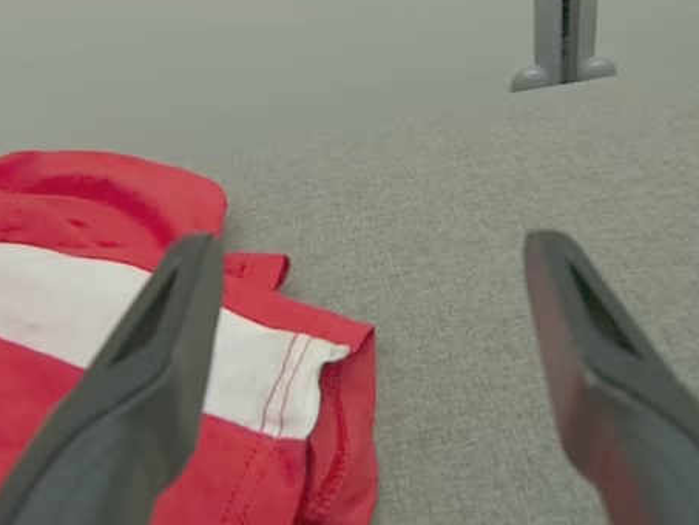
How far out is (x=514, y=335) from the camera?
0.263 meters

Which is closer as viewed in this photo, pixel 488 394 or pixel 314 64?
pixel 488 394

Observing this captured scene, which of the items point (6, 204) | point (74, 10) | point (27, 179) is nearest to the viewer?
point (6, 204)

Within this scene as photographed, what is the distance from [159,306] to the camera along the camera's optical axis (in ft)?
0.303

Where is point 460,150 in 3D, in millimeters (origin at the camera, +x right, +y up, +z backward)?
(55, 56, -380)

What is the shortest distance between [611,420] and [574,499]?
0.145 m

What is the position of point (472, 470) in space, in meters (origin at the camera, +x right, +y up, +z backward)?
(0.035, -0.058, -0.226)

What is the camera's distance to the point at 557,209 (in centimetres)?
31.9

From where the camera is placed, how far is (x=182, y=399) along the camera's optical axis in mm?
87

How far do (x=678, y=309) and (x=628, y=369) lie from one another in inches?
7.65

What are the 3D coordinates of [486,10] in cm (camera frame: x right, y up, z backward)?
(13.4, 25.0, -73.2)

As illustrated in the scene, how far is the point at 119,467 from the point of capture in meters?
0.076

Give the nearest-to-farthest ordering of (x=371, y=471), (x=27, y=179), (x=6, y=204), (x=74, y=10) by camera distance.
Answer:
1. (x=371, y=471)
2. (x=6, y=204)
3. (x=27, y=179)
4. (x=74, y=10)

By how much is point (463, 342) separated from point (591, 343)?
179 mm

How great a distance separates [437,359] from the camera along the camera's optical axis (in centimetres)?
26.1

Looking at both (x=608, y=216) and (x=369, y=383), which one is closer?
(x=369, y=383)

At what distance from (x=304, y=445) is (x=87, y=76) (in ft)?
2.052

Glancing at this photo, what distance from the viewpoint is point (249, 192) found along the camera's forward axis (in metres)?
0.379

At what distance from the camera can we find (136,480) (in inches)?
3.12

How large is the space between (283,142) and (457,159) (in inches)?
4.10

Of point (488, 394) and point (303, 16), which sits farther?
point (303, 16)

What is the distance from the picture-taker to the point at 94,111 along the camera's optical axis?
763mm

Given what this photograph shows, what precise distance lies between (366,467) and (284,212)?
159 millimetres
